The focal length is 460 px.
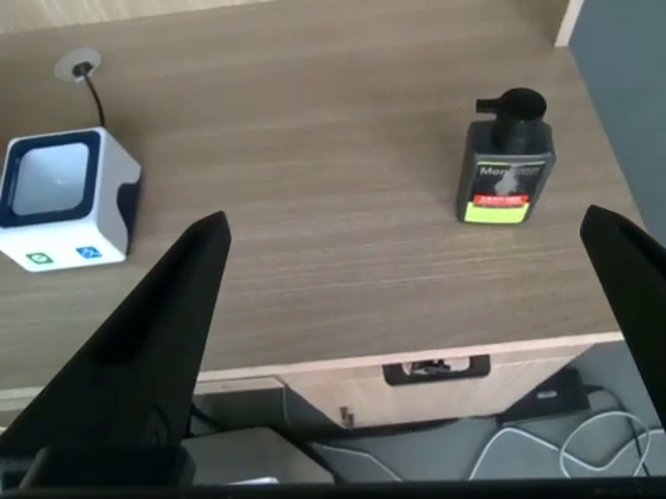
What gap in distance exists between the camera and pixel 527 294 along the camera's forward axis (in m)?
0.38

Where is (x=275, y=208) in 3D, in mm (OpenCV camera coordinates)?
(-54, -40, 446)

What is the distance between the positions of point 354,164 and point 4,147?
1.295ft

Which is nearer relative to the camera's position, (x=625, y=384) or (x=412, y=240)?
(x=412, y=240)

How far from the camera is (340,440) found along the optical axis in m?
1.02

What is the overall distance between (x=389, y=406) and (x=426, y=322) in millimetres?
390

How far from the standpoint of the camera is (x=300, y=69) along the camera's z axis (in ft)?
1.75

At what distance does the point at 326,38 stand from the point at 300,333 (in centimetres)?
36.9

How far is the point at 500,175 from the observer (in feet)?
1.12

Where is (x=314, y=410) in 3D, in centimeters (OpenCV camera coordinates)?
(-3.9, 36.9, 104.6)

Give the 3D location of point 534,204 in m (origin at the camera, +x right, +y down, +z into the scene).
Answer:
(0.175, -0.039, 0.379)

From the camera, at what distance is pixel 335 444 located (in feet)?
3.33

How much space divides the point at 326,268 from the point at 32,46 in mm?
518

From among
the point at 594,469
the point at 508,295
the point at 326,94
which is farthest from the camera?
the point at 594,469

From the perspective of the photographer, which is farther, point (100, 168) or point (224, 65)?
point (224, 65)

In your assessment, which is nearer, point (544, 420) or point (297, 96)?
point (297, 96)

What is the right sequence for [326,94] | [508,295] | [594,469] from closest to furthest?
[508,295], [326,94], [594,469]

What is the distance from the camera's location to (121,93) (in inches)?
21.75

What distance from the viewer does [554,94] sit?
18.59 inches

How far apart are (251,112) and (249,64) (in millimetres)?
79

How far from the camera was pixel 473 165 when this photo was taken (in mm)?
336

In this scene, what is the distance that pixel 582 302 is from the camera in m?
0.37

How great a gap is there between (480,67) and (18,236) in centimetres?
48.3
